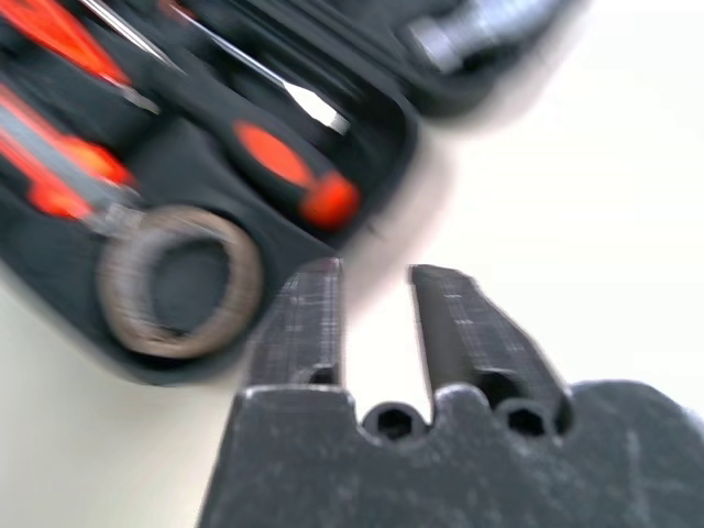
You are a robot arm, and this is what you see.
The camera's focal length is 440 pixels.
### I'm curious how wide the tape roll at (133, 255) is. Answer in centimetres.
6.0 cm

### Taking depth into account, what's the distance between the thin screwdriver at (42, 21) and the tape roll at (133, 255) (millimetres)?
125 mm

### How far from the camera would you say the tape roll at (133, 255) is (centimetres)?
16.6 cm

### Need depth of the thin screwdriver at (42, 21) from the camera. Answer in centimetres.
19.8 cm

